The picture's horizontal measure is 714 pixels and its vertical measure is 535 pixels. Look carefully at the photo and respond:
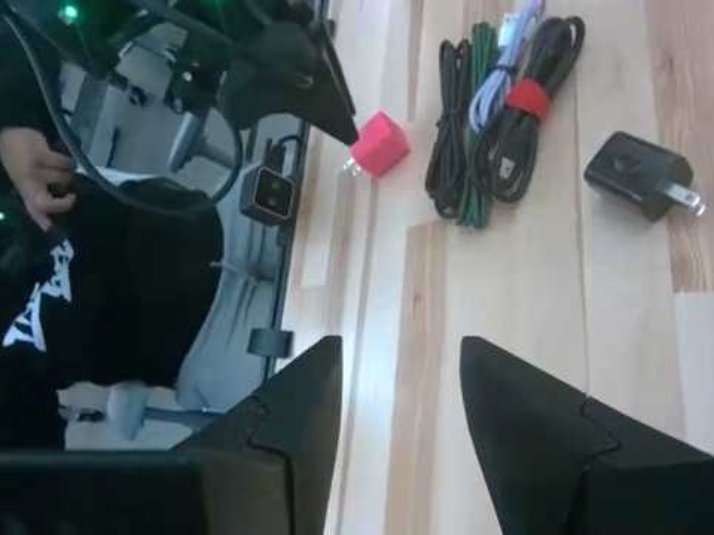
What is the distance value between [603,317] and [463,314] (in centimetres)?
9.0

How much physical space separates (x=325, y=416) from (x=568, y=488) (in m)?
0.04

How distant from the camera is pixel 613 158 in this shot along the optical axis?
0.26 meters

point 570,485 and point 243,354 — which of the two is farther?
point 243,354

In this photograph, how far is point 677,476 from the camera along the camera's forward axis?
44 millimetres

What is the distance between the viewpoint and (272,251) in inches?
19.91

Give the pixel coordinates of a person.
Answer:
(43, 283)

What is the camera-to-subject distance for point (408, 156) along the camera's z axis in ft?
1.35

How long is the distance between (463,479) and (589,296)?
135mm

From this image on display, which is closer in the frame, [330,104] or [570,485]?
[570,485]

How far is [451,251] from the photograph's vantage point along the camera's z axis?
35.3 centimetres

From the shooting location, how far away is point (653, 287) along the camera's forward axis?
0.26 m

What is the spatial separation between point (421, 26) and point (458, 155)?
183 millimetres

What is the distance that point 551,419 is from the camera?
0.07m

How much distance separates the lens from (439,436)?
1.041 feet

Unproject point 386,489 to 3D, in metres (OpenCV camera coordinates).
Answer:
(0.020, 0.154, 0.332)

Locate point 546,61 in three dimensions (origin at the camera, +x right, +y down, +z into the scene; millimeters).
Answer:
(125, -136, 318)

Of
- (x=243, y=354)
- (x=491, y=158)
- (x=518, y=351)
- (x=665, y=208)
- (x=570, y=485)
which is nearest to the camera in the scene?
(x=570, y=485)
